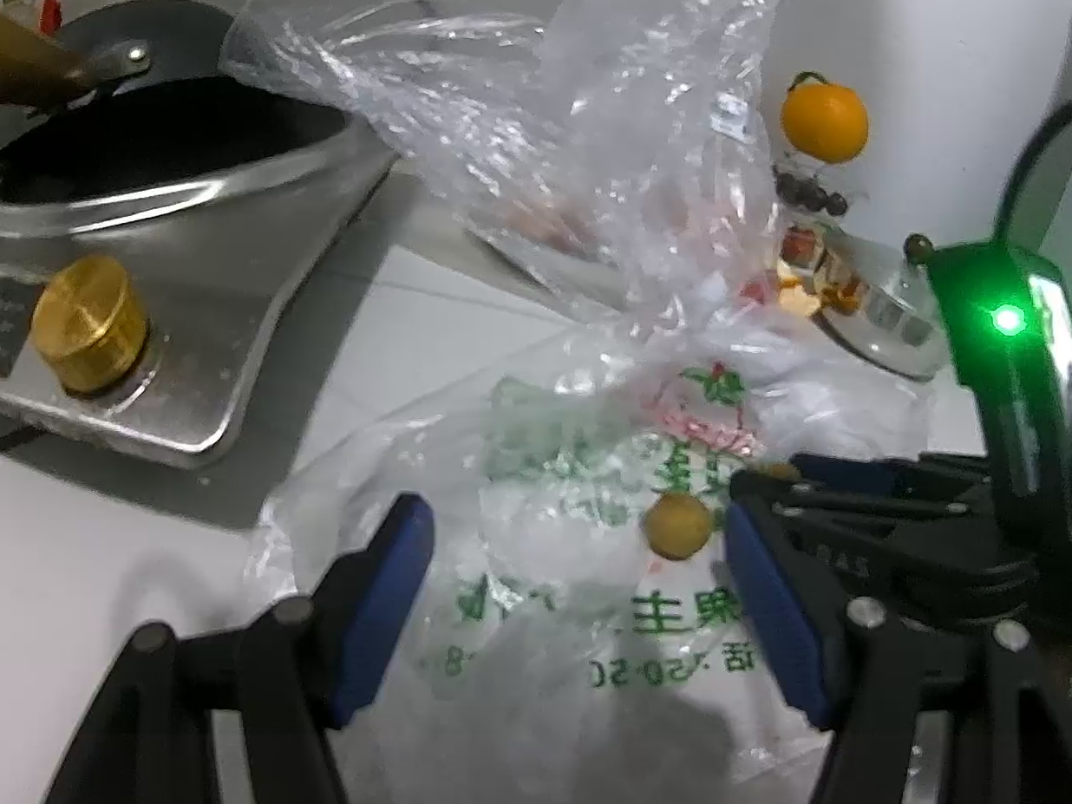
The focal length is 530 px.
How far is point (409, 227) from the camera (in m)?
0.382
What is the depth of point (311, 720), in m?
0.052
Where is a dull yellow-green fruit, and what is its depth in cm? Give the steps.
Position in the image: (676, 525)
Opposite edges: (652, 550), (701, 502)
Size in pixels = √((701 − 652)² + (550 − 502)²) = 69 px
Real size ≈ 2.7 cm
Distance from the camera = focal length × real size ÷ size in pixels = 530 × 2.7 ÷ 69 = 20.7 cm
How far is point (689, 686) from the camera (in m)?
0.157
